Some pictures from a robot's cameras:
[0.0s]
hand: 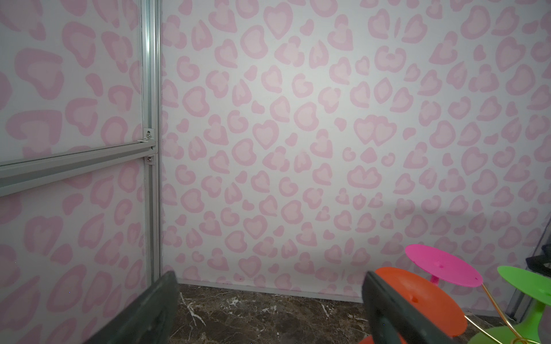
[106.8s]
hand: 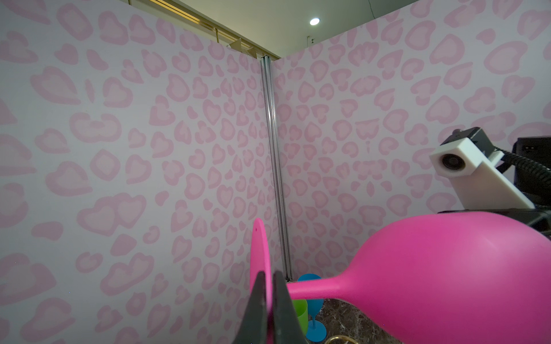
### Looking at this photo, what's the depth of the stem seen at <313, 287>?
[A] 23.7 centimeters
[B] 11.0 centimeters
[B] 11.0 centimeters

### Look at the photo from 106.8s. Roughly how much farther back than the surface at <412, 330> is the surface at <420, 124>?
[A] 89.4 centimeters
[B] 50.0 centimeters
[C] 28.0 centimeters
[B] 50.0 centimeters

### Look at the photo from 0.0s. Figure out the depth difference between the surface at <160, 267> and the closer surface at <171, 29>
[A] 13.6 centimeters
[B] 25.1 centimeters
[A] 13.6 centimeters

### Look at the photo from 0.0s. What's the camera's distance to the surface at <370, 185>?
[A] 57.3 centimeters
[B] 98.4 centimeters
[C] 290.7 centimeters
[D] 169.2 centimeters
[A] 57.3 centimeters

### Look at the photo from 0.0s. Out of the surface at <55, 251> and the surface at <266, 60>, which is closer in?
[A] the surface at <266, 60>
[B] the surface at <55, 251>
[B] the surface at <55, 251>

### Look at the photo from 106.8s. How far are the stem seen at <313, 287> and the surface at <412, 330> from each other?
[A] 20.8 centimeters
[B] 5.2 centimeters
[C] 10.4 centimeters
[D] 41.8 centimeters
[B] 5.2 centimeters

